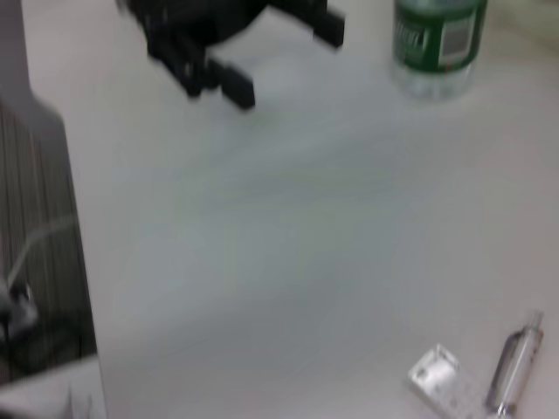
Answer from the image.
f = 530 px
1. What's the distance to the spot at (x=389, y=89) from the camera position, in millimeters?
386
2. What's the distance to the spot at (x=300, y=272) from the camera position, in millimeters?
322
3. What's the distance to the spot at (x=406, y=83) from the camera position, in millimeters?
374
